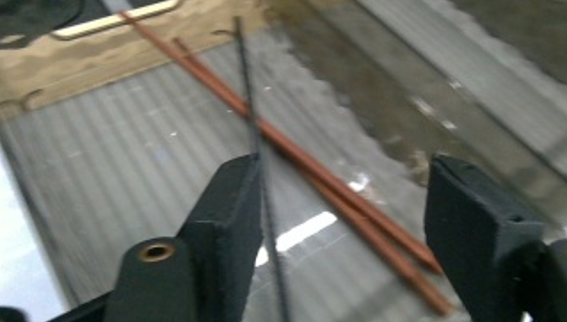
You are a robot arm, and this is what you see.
**Question:** Does point (287, 201) appear closer to the camera than the thin black chopstick seen at (246, 73) in this picture? Return a boolean.
**Answer:** True

**Question:** Which one is closer to the lens, point (32, 64) or point (487, 82), in this image?
**Answer:** Point (32, 64).

**Question:** I want to know how far the bin seen at (95, 168) is from the camera. (Unit: centimeters)
**Answer:** Around 23 centimeters.

**Question:** what depth is point (258, 146) at
(Unit: centimeters)
**Answer:** Around 24 centimeters.

